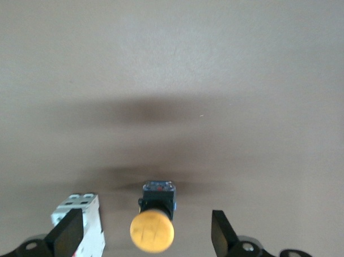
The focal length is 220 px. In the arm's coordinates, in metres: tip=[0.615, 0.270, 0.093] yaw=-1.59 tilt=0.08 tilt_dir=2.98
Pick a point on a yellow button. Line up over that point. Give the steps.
Yellow button: at (152, 229)
Where the gripper would land: (155, 172)
Gap right in the image ≈ 0.000 m
Gap up in the image ≈ -0.024 m
Image right, in the arm's axes = (cos(yaw), sin(yaw)) = (cos(-1.59), sin(-1.59)) = (-0.019, -1.000)
Image up, in the arm's axes = (-sin(yaw), cos(yaw)) = (1.000, -0.019)
Move = gap right · image right + gap up · image up = 0.000 · (-0.019, -1.000) + (-0.024) · (1.000, -0.019) = (-0.024, 0.000) m
Goal = tip + move = (0.615, 0.270) + (-0.024, 0.000) = (0.591, 0.270) m
Length of the move = √((-0.024)² + 0.000²) = 0.024 m
Lined up already (within 0.02 m)? 0.024 ≥ 0.02, so no
